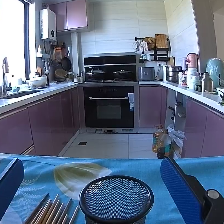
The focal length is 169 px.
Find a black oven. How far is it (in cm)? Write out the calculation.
Pixel: (108, 107)
Edges: (84, 107), (137, 107)
Size in the image = 137 − 84 = 53 px
True size ≈ 82.4 cm
Depth = focal length × true size ÷ size in the image = 169 × 82.4 ÷ 53 = 262.7 cm
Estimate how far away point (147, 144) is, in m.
2.183
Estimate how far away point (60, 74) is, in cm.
291.6
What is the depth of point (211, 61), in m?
1.341
